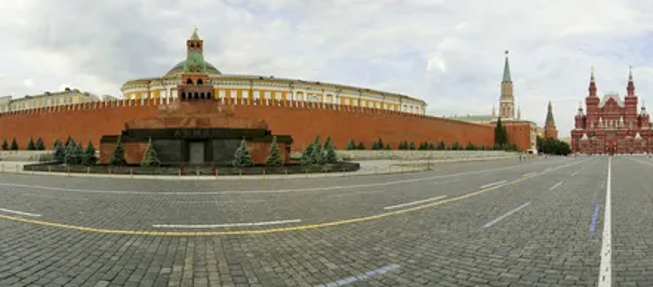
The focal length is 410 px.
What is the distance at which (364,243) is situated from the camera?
6.63 m

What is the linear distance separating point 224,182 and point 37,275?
562 inches

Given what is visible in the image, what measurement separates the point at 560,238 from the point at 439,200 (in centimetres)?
498

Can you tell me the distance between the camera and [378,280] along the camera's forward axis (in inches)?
190

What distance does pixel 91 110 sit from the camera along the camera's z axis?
4405cm

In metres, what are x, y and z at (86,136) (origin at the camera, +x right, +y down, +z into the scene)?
(-26.37, -0.73, 43.34)

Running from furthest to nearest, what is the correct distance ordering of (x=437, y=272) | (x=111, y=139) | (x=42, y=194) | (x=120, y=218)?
(x=111, y=139) > (x=42, y=194) > (x=120, y=218) > (x=437, y=272)

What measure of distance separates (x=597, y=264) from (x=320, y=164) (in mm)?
22854

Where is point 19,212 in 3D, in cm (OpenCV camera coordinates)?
(-740, 166, 943)

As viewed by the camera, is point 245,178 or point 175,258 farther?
point 245,178

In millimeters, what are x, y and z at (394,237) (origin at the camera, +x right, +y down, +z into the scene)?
(1142, 1601, 7072)

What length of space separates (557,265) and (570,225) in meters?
3.36

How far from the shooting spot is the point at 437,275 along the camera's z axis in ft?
16.4

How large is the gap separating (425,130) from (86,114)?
141 ft

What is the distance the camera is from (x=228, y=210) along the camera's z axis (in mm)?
10078

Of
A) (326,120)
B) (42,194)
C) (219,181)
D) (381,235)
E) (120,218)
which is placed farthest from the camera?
(326,120)

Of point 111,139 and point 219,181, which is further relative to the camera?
point 111,139

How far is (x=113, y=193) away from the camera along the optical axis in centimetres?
1379

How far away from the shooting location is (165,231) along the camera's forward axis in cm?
740

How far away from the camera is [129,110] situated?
141 feet

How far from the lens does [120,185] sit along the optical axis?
1669cm

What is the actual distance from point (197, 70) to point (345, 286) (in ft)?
122
